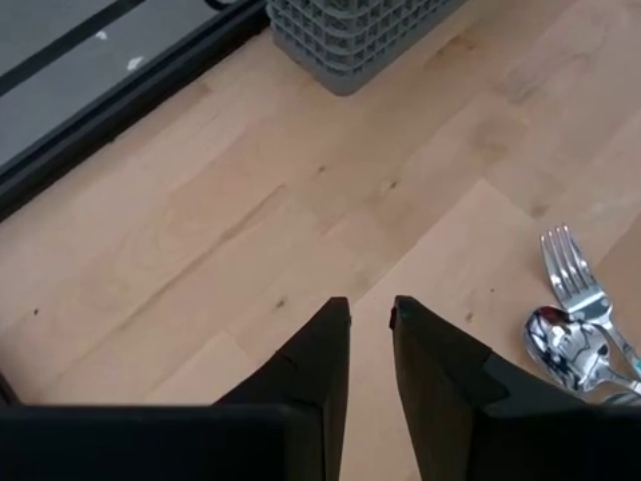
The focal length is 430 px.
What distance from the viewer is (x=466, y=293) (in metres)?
0.269

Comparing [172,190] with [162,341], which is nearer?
[162,341]

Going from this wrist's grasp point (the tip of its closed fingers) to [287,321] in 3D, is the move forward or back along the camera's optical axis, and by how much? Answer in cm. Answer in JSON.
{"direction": "forward", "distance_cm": 15.8}

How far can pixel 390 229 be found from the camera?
28.6 centimetres

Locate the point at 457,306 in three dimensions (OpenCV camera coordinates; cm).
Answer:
(8.5, 4.1, 26.7)

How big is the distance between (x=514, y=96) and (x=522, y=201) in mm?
87

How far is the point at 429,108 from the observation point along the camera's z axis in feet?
1.043

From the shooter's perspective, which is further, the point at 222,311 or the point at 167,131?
the point at 167,131

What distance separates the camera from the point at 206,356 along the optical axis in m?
0.261

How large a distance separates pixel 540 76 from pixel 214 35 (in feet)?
0.822

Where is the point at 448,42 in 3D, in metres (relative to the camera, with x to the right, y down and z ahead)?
(0.101, -0.157, 0.339)

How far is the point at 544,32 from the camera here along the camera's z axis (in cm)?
34.1

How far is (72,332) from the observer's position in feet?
0.881

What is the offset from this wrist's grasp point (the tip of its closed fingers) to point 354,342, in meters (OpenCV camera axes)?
(0.007, 0.042, 0.152)

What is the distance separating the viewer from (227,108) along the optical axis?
12.72 inches

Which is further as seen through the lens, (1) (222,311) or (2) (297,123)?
(2) (297,123)

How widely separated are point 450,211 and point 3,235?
30.0 centimetres

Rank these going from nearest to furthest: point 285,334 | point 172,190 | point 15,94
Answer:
point 285,334
point 172,190
point 15,94

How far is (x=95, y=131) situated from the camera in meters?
0.304

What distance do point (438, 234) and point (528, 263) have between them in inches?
2.36

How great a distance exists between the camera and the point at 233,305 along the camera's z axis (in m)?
0.272

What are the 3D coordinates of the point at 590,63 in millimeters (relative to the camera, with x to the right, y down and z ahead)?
(211, -138, 329)

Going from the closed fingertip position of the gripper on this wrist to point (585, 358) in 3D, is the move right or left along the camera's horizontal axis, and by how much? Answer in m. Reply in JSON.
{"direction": "right", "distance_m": 0.136}

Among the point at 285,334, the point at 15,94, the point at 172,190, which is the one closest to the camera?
the point at 285,334

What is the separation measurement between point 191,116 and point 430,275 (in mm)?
206

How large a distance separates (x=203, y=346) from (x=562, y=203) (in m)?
0.254

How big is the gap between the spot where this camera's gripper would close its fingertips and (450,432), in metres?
0.043
